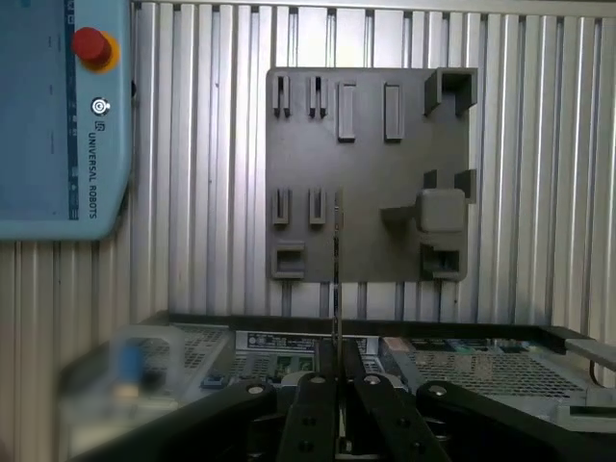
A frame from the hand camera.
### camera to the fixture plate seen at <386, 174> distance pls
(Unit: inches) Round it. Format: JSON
{"value_in": 15}

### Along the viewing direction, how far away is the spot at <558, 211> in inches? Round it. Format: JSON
{"value_in": 16}

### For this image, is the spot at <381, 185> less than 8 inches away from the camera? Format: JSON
{"value": false}

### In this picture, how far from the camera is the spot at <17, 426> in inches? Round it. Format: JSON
{"value_in": 15}

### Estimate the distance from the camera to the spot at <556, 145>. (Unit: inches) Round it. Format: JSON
{"value_in": 16}

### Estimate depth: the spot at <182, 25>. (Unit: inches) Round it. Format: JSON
{"value_in": 15}

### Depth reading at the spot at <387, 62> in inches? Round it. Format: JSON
{"value_in": 15}

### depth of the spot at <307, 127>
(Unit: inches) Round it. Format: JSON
{"value_in": 15}

